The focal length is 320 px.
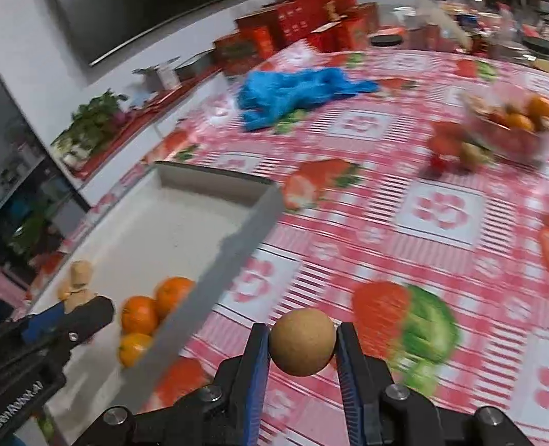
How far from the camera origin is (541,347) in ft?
0.45

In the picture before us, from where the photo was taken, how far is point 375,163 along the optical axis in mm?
313

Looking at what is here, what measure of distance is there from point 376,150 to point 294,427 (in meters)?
0.28

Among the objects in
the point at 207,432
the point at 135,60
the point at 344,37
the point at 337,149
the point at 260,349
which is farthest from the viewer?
the point at 344,37

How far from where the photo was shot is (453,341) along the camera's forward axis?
0.17m

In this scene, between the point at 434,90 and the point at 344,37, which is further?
the point at 344,37

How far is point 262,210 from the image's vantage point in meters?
0.27

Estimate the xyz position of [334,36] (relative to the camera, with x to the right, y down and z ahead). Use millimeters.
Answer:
(426, -1453, 2096)

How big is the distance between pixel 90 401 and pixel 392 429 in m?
0.27

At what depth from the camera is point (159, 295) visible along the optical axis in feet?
0.75

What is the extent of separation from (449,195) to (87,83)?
1.90 m

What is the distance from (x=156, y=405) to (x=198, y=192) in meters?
0.24

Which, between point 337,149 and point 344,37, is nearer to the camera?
point 337,149

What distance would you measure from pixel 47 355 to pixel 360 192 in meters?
0.28

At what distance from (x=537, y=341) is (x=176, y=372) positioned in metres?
0.26

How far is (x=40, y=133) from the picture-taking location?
130.2 centimetres

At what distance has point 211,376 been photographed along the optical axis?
207 millimetres

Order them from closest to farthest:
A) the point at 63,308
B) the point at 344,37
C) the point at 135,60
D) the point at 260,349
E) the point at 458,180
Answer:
the point at 260,349 < the point at 63,308 < the point at 458,180 < the point at 135,60 < the point at 344,37

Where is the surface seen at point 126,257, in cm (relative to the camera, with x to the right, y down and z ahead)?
(-17.0, 3.6, 33.1)

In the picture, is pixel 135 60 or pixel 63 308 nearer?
pixel 63 308

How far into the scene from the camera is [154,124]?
163.0cm

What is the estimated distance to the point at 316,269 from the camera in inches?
9.61

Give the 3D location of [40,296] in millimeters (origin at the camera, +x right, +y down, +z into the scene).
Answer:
(-282, 78, 294)
